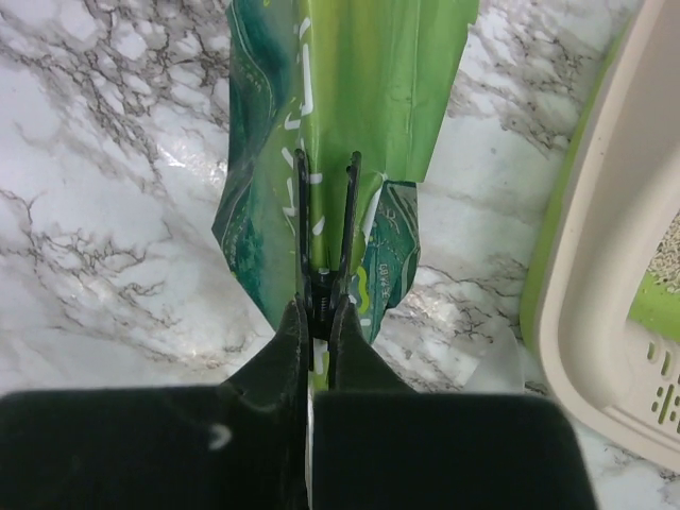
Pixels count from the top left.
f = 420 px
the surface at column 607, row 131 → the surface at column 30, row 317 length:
431 mm
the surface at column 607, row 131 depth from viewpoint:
262 mm
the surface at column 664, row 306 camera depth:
346 mm
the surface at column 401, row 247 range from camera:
229 mm
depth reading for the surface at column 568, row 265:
258 mm
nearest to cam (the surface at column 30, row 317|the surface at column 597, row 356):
The surface at column 597, row 356
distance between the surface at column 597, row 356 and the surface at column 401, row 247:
133 mm
